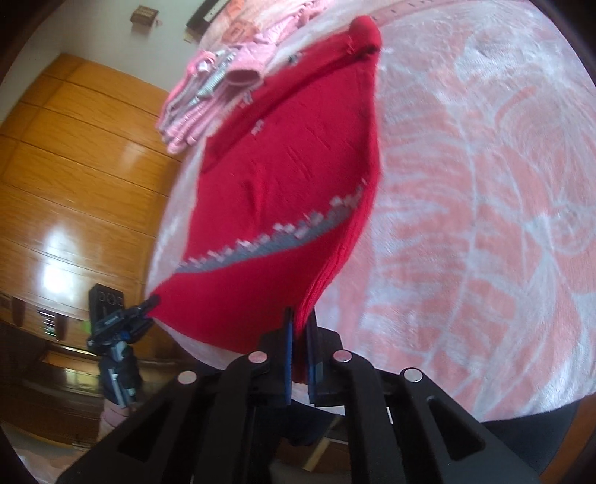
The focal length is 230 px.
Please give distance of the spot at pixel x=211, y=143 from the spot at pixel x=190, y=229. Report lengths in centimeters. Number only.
24
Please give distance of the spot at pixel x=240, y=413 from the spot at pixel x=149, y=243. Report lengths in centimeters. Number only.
196
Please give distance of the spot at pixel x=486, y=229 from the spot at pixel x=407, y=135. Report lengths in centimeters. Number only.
11
